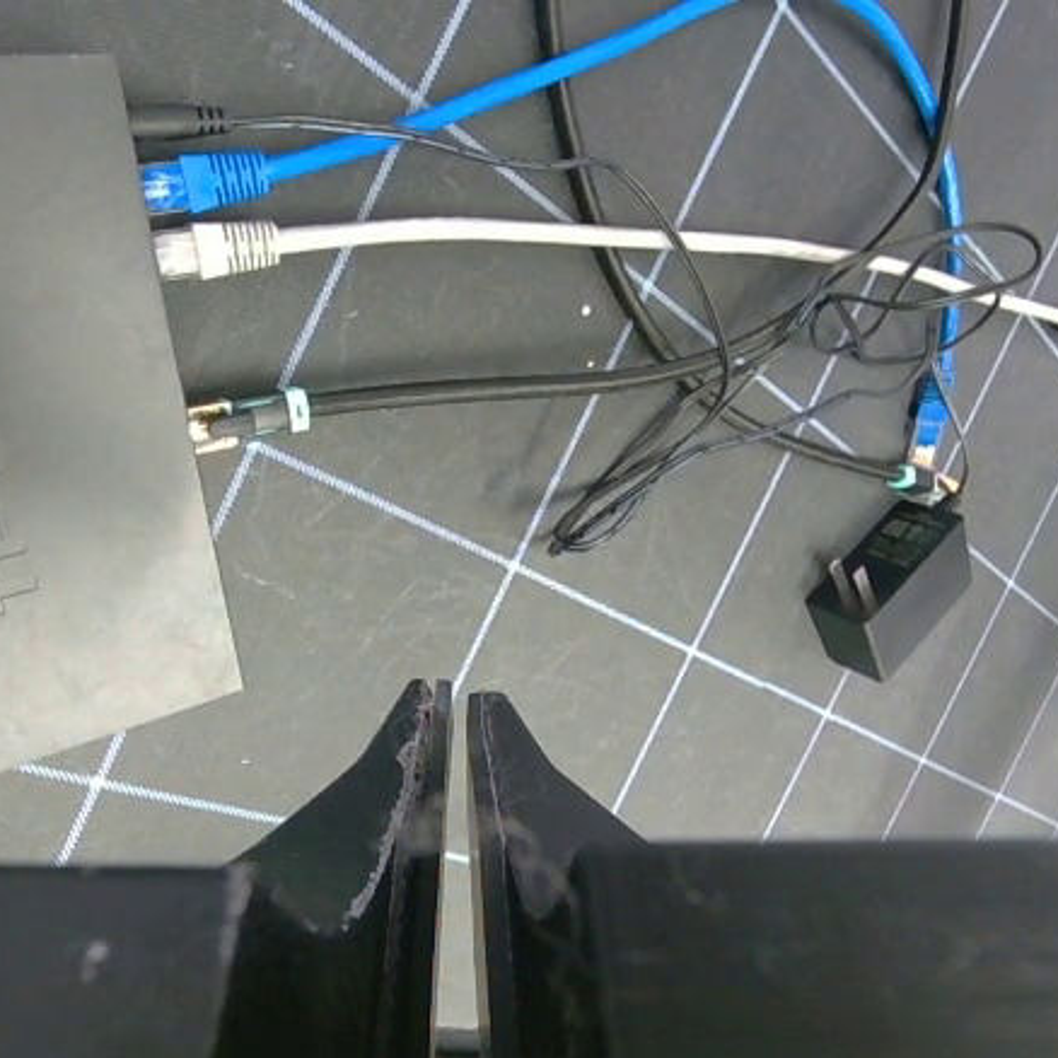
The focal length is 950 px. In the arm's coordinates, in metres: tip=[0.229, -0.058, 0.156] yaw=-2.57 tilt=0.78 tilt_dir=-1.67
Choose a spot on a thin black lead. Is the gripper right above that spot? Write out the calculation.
Thin black lead: at (179, 121)
Spot straight below the gripper: (213, 541)
Error right in the picture ≈ 0.001 m
Error up in the picture ≈ 0.101 m
Picture right, in the arm's axes = (cos(yaw), sin(yaw)) = (cos(-2.57), sin(-2.57)) = (-0.841, -0.541)
Picture up, in the arm's axes = (-sin(yaw), cos(yaw)) = (0.541, -0.841)
Move = error right * picture right + error up * picture up = 0.001 * (-0.841, -0.541) + 0.101 * (0.541, -0.841) = (0.054, -0.085) m
New position = tip + move = (0.229, -0.058) + (0.054, -0.085) = (0.283, -0.143) m
Distance to move = sqrt(0.054^2 + (-0.085)^2) = 0.101 m
Lined up (within 0.02 m)? 0.101 >= 0.02, so no
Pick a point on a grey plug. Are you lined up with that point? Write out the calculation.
Grey plug: at (221, 247)
Spot straight below the gripper: (213, 541)
Error right in the picture ≈ 0.009 m
Error up in the picture ≈ 0.073 m
Picture right, in the arm's axes = (cos(yaw), sin(yaw)) = (cos(-2.57), sin(-2.57)) = (-0.841, -0.541)
Picture up, in the arm's axes = (-sin(yaw), cos(yaw)) = (0.541, -0.841)
Move = error right * picture right + error up * picture up = 0.009 * (-0.841, -0.541) + 0.073 * (0.541, -0.841) = (0.032, -0.066) m
New position = tip + move = (0.229, -0.058) + (0.032, -0.066) = (0.261, -0.124) m
Distance to move = sqrt(0.032^2 + (-0.066)^2) = 0.073 m
Lined up (within 0.02 m)? 0.073 >= 0.02, so no
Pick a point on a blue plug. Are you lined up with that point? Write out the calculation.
Blue plug: at (196, 182)
Spot straight below the gripper: (213, 541)
Error right in the picture ≈ 0.004 m
Error up in the picture ≈ 0.088 m
Picture right, in the arm's axes = (cos(yaw), sin(yaw)) = (cos(-2.57), sin(-2.57)) = (-0.841, -0.541)
Picture up, in the arm's axes = (-sin(yaw), cos(yaw)) = (0.541, -0.841)
Move = error right * picture right + error up * picture up = 0.004 * (-0.841, -0.541) + 0.088 * (0.541, -0.841) = (0.044, -0.076) m
New position = tip + move = (0.229, -0.058) + (0.044, -0.076) = (0.273, -0.134) m
Distance to move = sqrt(0.044^2 + (-0.076)^2) = 0.088 m
Lined up (within 0.02 m)? 0.088 >= 0.02, so no
